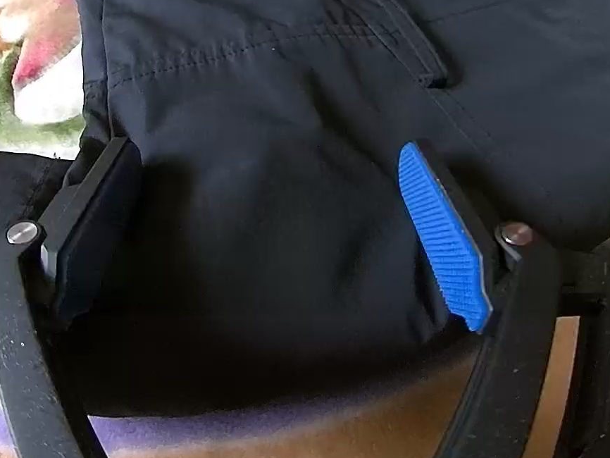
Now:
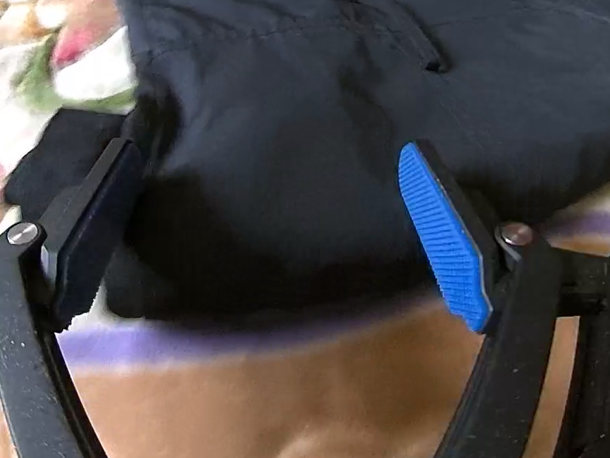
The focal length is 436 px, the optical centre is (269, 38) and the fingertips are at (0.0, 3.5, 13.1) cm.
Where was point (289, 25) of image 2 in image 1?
[264, 37]
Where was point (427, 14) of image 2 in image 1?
[427, 4]
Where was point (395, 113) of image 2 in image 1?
[388, 145]
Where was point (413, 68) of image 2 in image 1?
[410, 82]
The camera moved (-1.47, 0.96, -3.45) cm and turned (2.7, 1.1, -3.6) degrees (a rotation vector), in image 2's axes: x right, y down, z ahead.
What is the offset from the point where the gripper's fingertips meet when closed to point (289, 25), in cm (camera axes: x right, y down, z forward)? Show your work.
Same point in image 1: (264, 37)
Lens distortion: small
Corrected for the turn = (264, 37) rotated by (-2.7, -1.1, 3.6) degrees = (255, 57)
Shift in x = 255 - 289 = -34 px
Pixels from centre = 255 - 269 = -14 px
Depth = (focal length * move right - pixels from centre * move ahead) / shift = (436 * (-1.47) - (-14) * (-3.45)) / (-34) = (-640.92 - 48.3) / (-34) = -689.22 / (-34) = 20.3 cm
Right of the camera = (x - centre x) * depth / focal length = (289 - 269) * 20.3 / 436 = 0.9 cm
Down from the camera = (y - centre y) * depth / focal length = (25 - 38) * 20.3 / 436 = -0.6 cm
From the fingertips = (right, down, depth) - fingertips = (0.9, -0.6, 20.3) - (0.0, 3.5, 13.1) = (0.9, -4.1, 7.2) cm
If I closed now, would that point be between the fingertips? no
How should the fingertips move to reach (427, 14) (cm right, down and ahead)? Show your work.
Same point in image 1: (427, 4)
Lens distortion: small
Corrected for the turn = (427, 4) rotated by (-2.7, -1.1, 3.6) degrees = (418, 34)
Shift in y = 34 - 14 = 20 px
Pixels from centre = 34 - 38 = -4 px
Depth = (focal length * move down - pixels from centre * move ahead) / shift = (436 * 0.96 - (-4) * (-3.45)) / 20 = (418.56 - 13.8) / 20 = 404.76 / 20 = 20.2 cm
Right of the camera ~ 7.7 cm
Down from the camera ~ -1.2 cm
From the fingertips = (right, down, depth) - fingertips = (7.7, -1.2, 20.2) - (0.0, 3.5, 13.1) = (7.7, -4.7, 7.1) cm
If I closed now, would that point be between the fingertips? no
